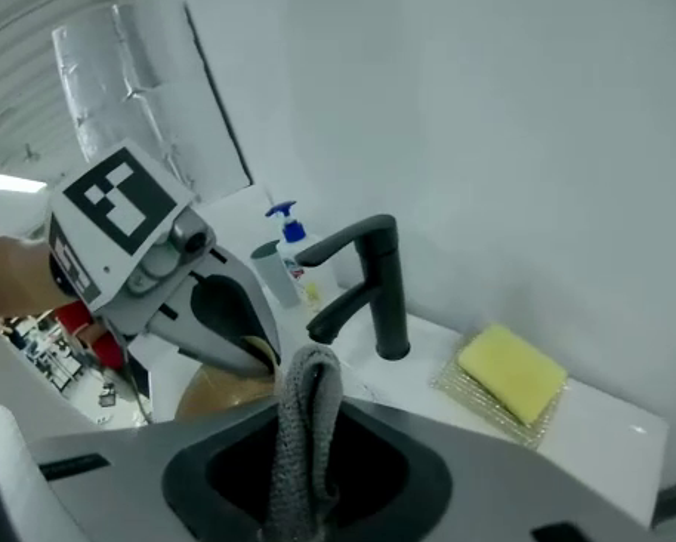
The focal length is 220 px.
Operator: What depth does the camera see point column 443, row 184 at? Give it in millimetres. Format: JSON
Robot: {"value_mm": 227}
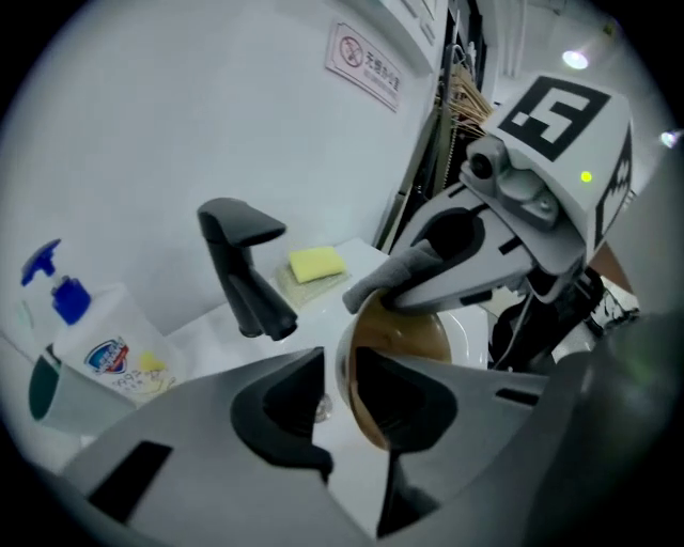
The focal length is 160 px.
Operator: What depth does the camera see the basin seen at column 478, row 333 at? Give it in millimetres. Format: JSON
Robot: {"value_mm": 262}
